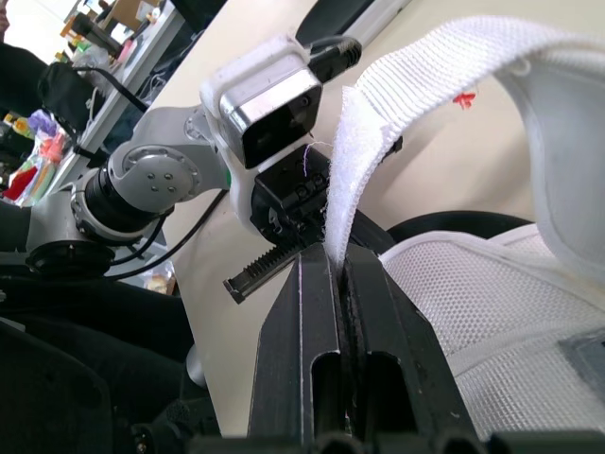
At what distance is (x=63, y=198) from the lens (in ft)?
1.014

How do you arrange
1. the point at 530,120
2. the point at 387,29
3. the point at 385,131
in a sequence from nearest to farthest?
the point at 385,131 → the point at 530,120 → the point at 387,29

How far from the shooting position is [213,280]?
0.316m

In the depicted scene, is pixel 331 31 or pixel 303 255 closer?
pixel 303 255

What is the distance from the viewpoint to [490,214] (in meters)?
0.173

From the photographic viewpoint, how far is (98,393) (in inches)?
11.65

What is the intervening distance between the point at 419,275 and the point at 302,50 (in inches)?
4.18

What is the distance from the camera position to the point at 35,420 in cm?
23.7

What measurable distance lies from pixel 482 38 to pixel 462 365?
84 mm

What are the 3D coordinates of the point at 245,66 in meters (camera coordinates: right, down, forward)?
(-0.024, -0.068, 0.152)

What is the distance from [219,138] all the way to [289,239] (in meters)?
0.066

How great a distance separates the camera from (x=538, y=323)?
107 mm

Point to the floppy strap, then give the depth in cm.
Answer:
(397, 104), 7.6 cm

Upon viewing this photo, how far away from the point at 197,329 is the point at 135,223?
100mm

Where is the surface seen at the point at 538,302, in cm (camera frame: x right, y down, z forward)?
(7.1, 2.1, 11.1)

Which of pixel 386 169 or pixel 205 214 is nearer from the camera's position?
pixel 386 169

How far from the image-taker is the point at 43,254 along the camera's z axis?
0.301 m

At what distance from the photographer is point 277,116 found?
0.158 metres
